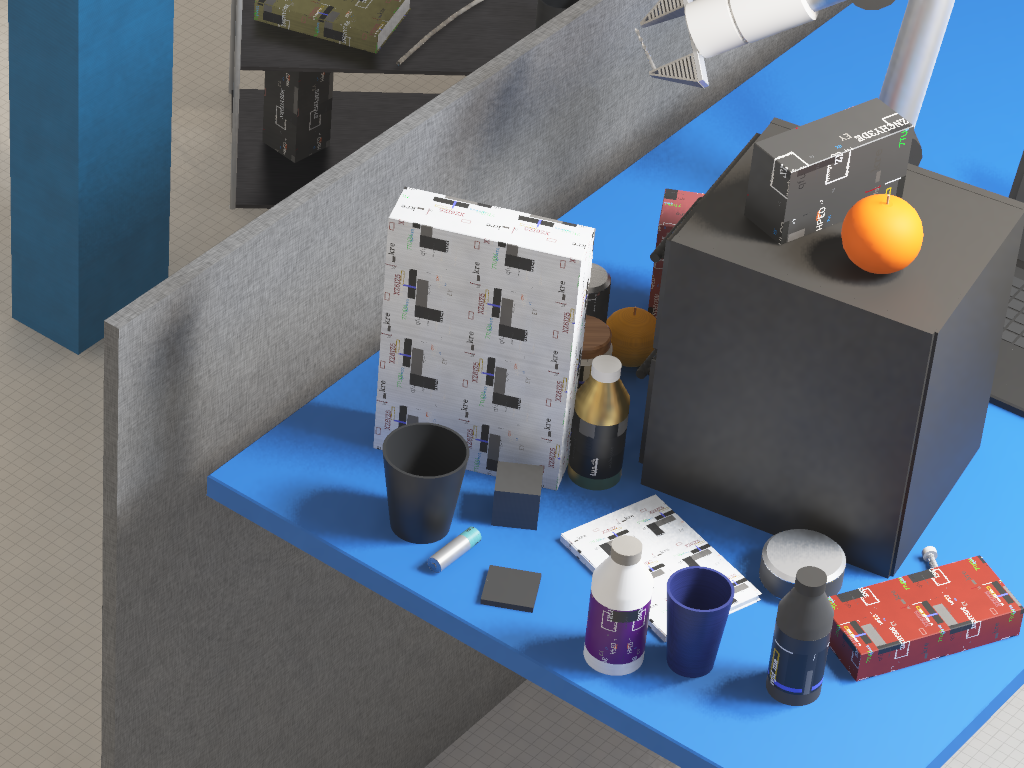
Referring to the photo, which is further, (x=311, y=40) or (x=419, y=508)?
(x=311, y=40)

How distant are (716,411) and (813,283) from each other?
20.2 cm

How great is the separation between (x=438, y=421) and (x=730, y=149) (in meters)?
0.69

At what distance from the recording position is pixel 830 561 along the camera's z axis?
3742 mm

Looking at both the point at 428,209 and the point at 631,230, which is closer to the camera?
the point at 428,209

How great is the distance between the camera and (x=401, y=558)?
3750 millimetres

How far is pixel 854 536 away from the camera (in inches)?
148.46

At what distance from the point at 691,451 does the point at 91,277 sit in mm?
1793

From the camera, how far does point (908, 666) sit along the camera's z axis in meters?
3.68

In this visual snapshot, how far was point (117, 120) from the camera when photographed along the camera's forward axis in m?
5.28

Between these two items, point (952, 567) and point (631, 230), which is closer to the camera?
point (952, 567)

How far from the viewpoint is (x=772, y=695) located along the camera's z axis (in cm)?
363.0

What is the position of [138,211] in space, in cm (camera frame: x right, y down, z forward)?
(-54.5, -25.2, 542.9)

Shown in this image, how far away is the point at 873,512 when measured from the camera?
3742 mm

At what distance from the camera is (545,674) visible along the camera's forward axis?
3.65 m

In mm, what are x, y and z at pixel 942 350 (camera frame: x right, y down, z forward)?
(420, -33, 3630)

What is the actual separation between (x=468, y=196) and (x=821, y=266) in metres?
0.72
